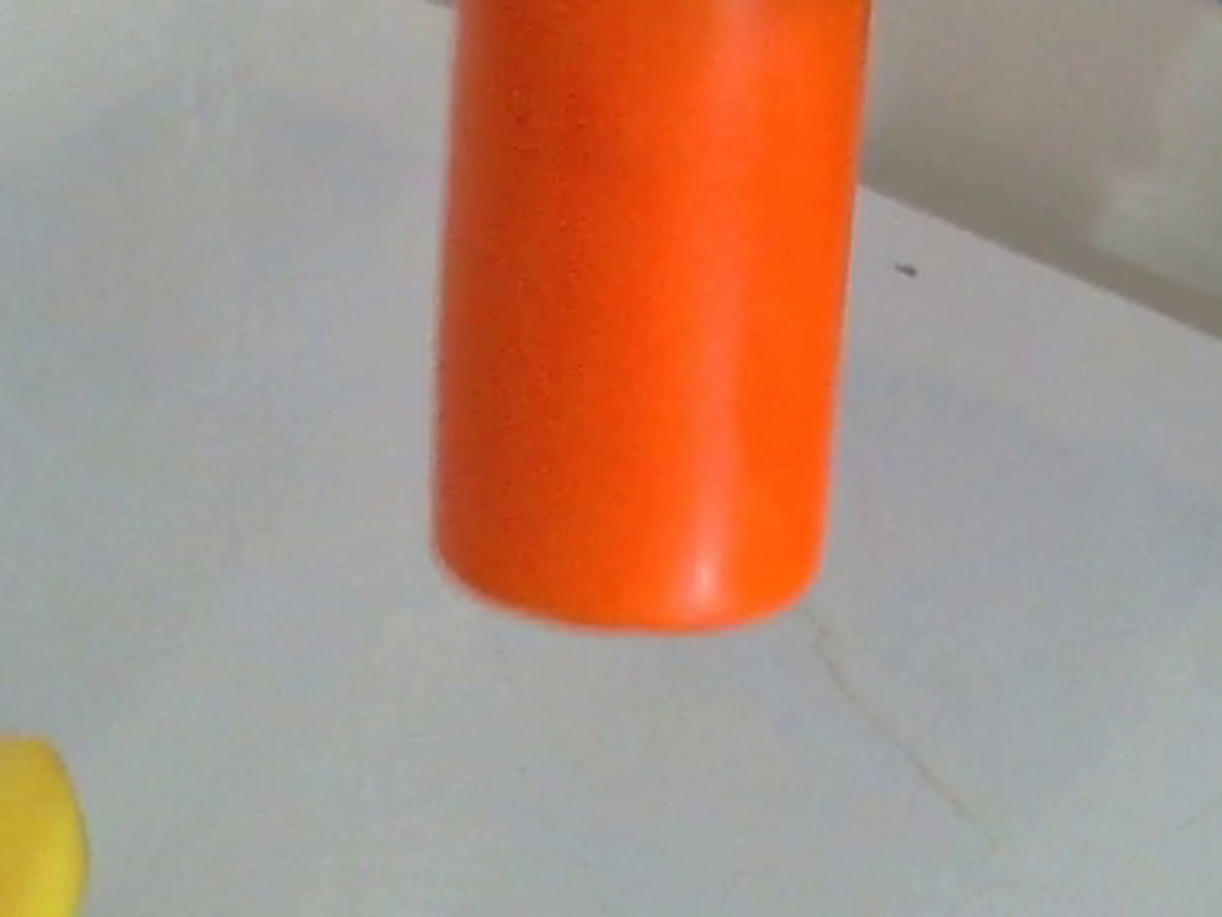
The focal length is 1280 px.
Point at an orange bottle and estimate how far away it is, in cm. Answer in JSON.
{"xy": [654, 115], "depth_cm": 13.9}
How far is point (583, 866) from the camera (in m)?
0.292
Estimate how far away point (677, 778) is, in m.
0.318
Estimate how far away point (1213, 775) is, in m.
0.368
